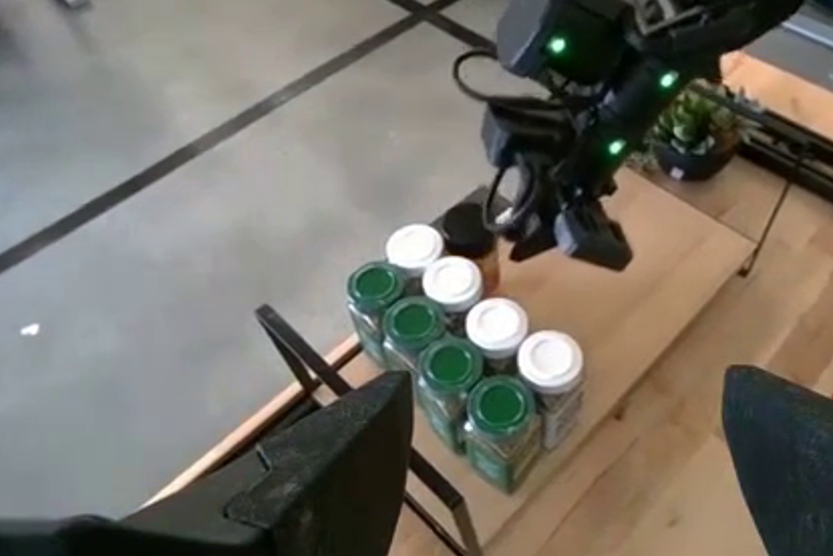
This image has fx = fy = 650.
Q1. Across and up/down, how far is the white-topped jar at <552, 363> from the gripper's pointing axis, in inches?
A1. Right 0.9 in, down 5.8 in.

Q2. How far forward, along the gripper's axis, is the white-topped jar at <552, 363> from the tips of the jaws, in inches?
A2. ~12.1 in.

